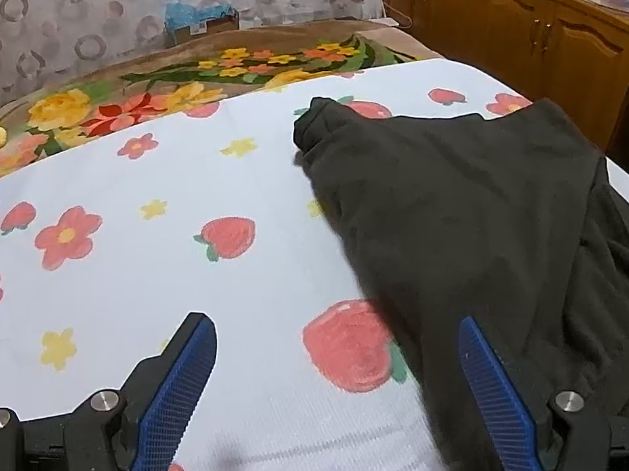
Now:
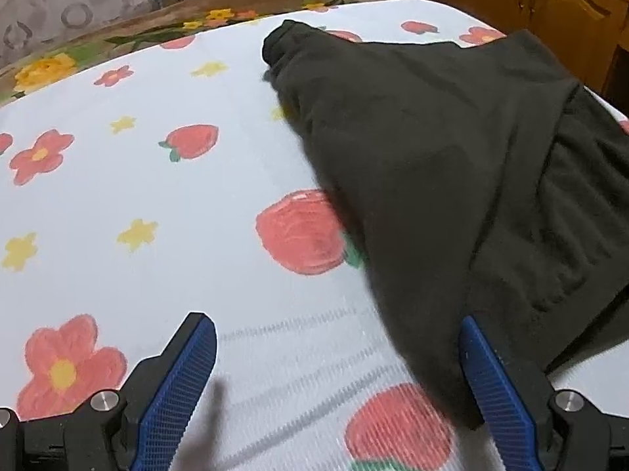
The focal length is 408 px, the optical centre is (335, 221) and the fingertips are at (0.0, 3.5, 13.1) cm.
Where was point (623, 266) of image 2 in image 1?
out of view
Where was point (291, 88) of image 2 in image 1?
[330, 186]
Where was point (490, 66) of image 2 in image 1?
[518, 144]
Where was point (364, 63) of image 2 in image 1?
[400, 154]
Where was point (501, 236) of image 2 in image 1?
[536, 346]
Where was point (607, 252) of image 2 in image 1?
[623, 347]
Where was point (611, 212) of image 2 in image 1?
[625, 308]
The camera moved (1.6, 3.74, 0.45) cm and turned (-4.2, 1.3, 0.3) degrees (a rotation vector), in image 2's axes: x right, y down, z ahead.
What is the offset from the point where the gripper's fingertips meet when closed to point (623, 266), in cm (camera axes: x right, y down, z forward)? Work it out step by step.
In image 1: out of view, so can't triangulate
Depth by eye ~ 14.3 cm
Right of the camera ~ 12.4 cm
Down from the camera ~ 2.0 cm
From the fingertips = (right, down, depth) - fingertips = (12.4, 2.0, 14.3) - (0.0, 3.5, 13.1) = (12.4, -1.5, 1.2) cm
Between the fingers? no
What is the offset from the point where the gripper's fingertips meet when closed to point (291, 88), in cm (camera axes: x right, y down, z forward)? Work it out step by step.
In image 1: (330, 186)
Lens distortion: too large to triangulate
Depth by eye ~ 21.9 cm
Right of the camera ~ -2.5 cm
Down from the camera ~ -7.5 cm
From the fingertips = (right, down, depth) - fingertips = (-2.5, -7.5, 21.9) - (0.0, 3.5, 13.1) = (-2.5, -11.0, 8.8) cm
Between the fingers? no
